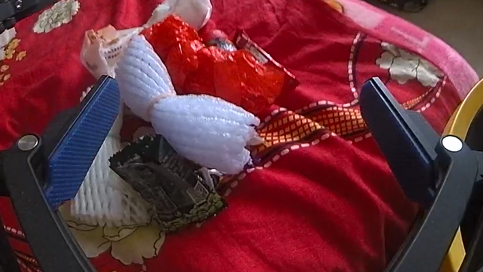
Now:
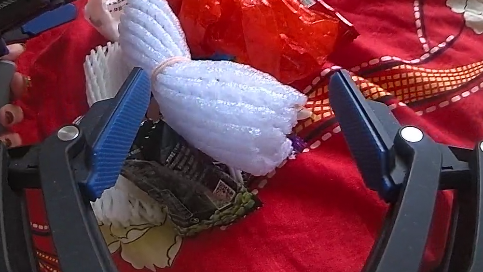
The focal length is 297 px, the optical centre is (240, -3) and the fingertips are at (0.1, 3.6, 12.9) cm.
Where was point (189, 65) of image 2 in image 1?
[178, 97]
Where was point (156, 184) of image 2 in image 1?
[150, 184]
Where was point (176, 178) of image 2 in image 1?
[167, 176]
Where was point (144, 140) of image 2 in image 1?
[144, 148]
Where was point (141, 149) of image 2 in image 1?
[141, 155]
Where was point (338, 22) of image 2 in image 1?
[284, 75]
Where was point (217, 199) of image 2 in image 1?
[196, 195]
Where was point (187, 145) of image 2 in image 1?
[176, 152]
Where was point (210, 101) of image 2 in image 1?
[196, 117]
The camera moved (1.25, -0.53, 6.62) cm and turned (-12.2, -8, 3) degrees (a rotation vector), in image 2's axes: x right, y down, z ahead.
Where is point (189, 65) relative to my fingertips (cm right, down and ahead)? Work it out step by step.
Same point in image 1: (178, 97)
Lens distortion: too large to triangulate
Estimated depth ~ 13.7 cm
Right of the camera = (x - centre x) * depth / focal length = (189 - 240) * 13.7 / 297 = -2.4 cm
Down from the camera = (y - centre y) * depth / focal length = (65 - (-3)) * 13.7 / 297 = 3.1 cm
Offset = (right, down, depth) - fingertips = (-2.4, 3.1, 13.7) - (0.1, 3.6, 12.9) = (-2.5, -0.5, 0.8) cm
Would the fingertips close on that exact spot? maybe
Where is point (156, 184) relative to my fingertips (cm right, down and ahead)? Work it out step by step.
Same point in image 1: (150, 184)
Lens distortion: too large to triangulate
Estimated depth ~ 11.8 cm
Right of the camera ~ -4.0 cm
Down from the camera ~ 9.0 cm
Offset = (right, down, depth) - fingertips = (-4.0, 9.0, 11.8) - (0.1, 3.6, 12.9) = (-4.1, 5.4, -1.1) cm
Would the fingertips close on that exact spot? no
